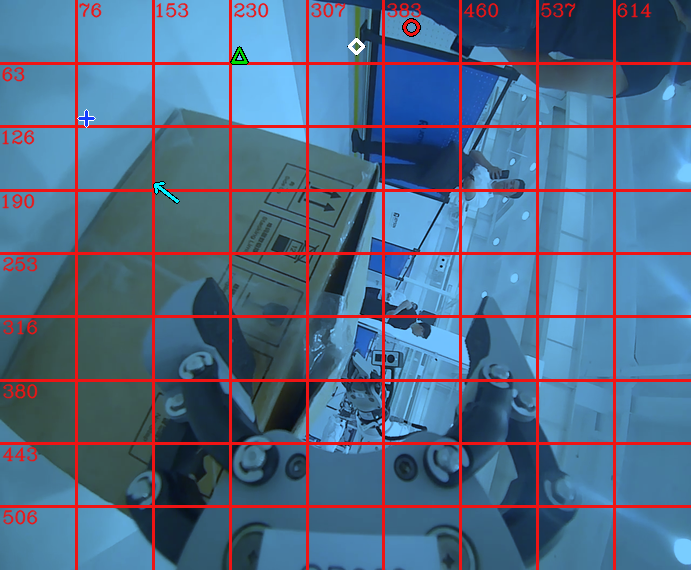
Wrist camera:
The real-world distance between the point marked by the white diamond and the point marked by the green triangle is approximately 86.9 inches.
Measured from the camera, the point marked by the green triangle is 8.7 inches away.
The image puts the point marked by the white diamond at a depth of 70.8 inches.
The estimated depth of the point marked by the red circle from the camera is 65.7 inches.
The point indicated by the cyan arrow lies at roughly 6.4 inches from the camera.
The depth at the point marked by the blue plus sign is 5.4 inches.
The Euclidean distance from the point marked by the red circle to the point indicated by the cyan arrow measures 92.5 inches.
